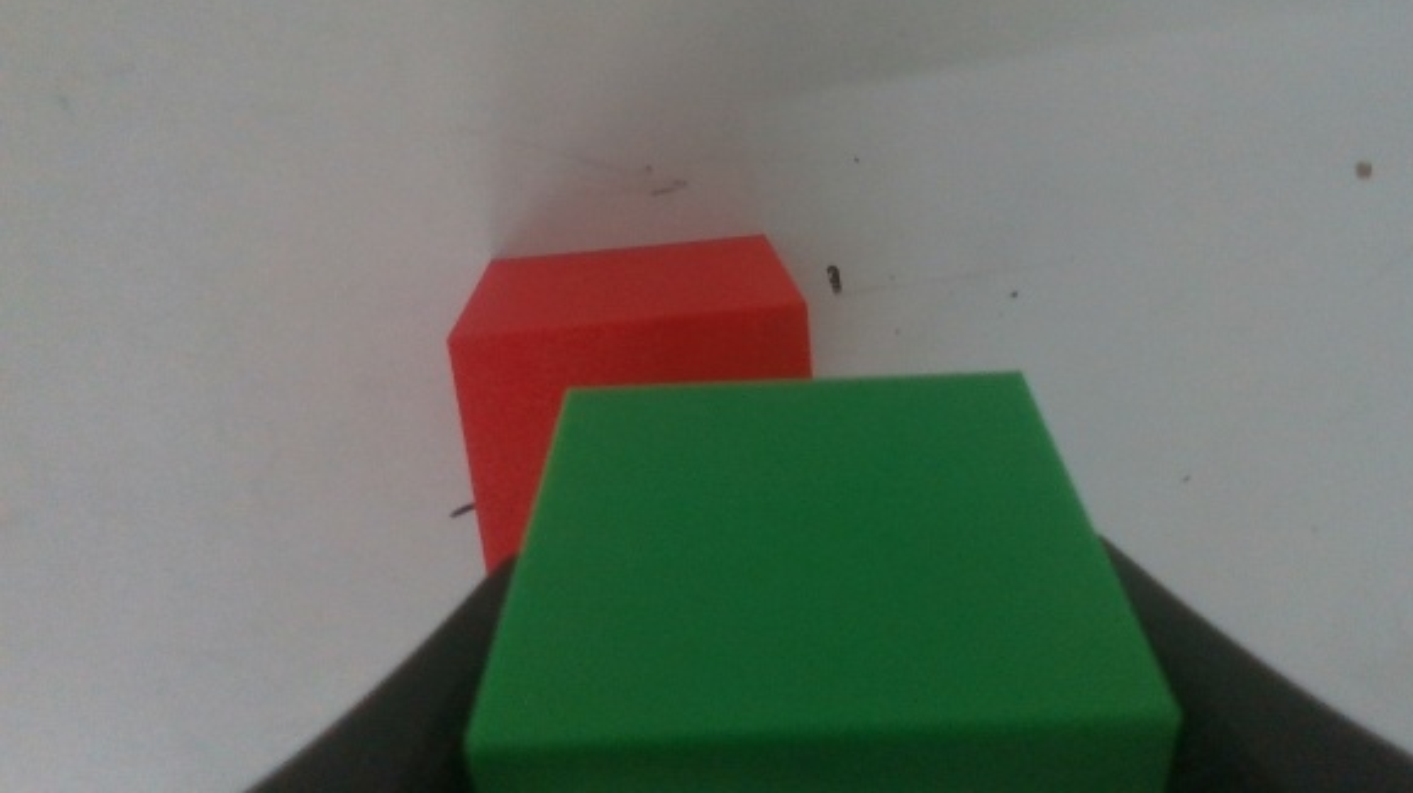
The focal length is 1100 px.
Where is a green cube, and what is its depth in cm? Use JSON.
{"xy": [816, 606], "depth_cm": 9.1}
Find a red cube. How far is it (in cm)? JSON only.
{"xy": [674, 313], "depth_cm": 14.5}
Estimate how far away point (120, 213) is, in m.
0.17
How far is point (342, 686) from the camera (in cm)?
20.0
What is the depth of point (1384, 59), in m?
0.20
